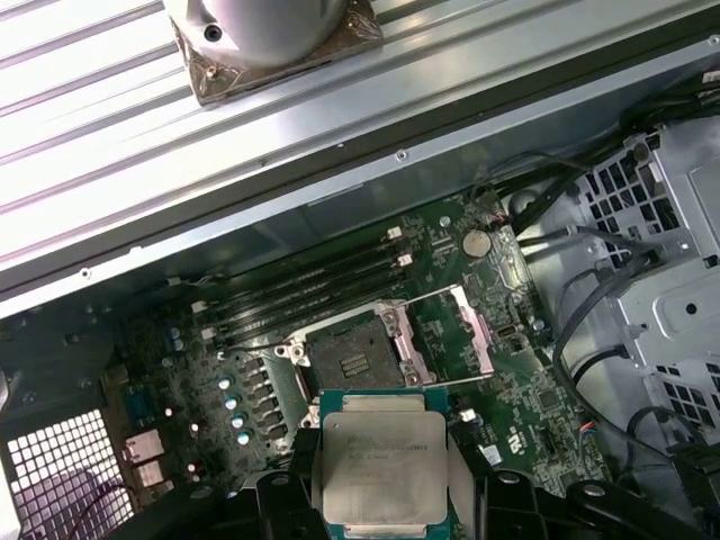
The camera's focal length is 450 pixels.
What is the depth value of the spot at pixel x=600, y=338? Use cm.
33.3 cm
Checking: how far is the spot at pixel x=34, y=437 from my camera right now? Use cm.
23.1 cm
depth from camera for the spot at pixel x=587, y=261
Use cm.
33.8 cm
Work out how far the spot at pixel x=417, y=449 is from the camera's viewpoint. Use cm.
15.2 cm
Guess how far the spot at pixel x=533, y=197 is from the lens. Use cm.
34.4 cm
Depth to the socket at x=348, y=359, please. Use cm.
32.0 cm
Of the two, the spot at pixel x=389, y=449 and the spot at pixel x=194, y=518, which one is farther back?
the spot at pixel x=389, y=449
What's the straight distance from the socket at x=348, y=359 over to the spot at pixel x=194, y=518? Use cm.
22.7 cm
